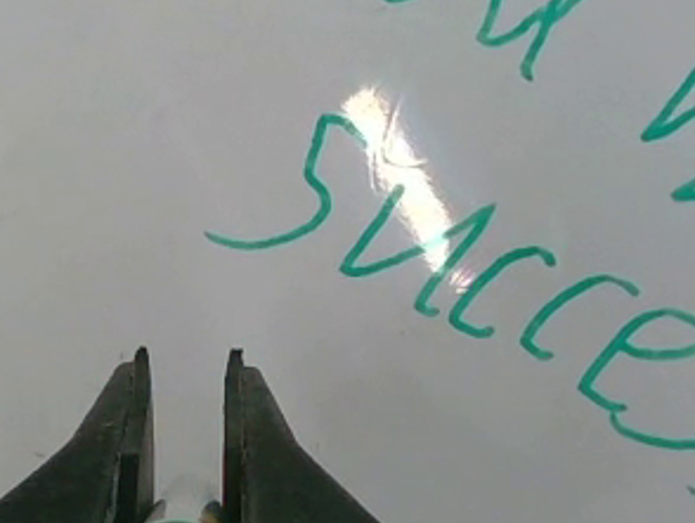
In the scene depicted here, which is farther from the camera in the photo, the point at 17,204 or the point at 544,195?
the point at 17,204

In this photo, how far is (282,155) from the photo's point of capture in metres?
0.257

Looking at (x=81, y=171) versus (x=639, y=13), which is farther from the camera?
(x=81, y=171)

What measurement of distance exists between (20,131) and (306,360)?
11.0cm

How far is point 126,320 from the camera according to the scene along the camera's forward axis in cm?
26.4

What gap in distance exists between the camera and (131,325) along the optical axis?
0.263 metres

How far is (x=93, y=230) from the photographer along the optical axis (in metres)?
0.265

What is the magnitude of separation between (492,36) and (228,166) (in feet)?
0.258

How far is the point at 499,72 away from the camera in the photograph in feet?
0.812

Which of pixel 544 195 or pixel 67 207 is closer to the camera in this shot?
pixel 544 195

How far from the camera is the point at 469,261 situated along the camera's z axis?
24.9 centimetres

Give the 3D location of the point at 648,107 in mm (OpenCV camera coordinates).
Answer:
(74, -38, 242)

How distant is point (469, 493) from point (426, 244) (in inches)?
2.60

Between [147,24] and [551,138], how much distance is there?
0.116 m

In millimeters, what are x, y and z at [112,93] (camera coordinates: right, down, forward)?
(-69, -49, 264)

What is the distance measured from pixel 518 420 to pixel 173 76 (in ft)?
0.436

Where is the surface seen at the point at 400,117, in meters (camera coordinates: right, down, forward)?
(0.014, -0.038, 0.251)

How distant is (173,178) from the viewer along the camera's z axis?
0.858ft

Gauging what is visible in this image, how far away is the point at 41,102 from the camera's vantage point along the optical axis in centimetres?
26.8

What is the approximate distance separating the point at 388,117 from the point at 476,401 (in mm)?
78

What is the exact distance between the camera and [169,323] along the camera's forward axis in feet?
0.859
